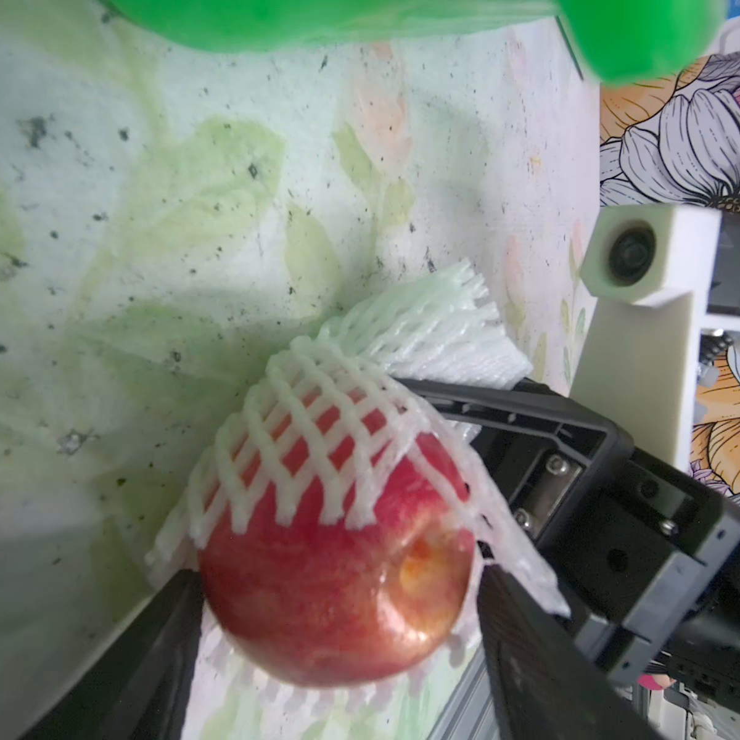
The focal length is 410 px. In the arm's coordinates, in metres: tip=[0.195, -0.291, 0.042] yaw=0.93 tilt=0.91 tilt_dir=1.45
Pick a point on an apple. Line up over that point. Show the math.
Apple: pixel (316, 615)
Where the gripper would land: (346, 592)
Offset right in the image ≈ -0.017 m
Offset up in the image ≈ 0.007 m, ignoring height (the point only appears below the landing spot because of the viewpoint)
Image right, in the arm's axes = (cos(yaw), sin(yaw)) = (cos(0.93), sin(0.93)) = (0.598, 0.802)
Image up, in the arm's axes = (-sin(yaw), cos(yaw)) = (-0.802, 0.598)
Move = offset right × image right + offset up × image up = -0.017 × (0.598, 0.802) + 0.007 × (-0.802, 0.598) = (-0.016, -0.009) m
New position = tip + move = (0.195, -0.291) + (-0.016, -0.009) = (0.179, -0.300) m
Distance to move = √((-0.016)² + (-0.009)²) = 0.018 m
Lined up before the move (within 0.02 m)? 0.018 < 0.02, so yes
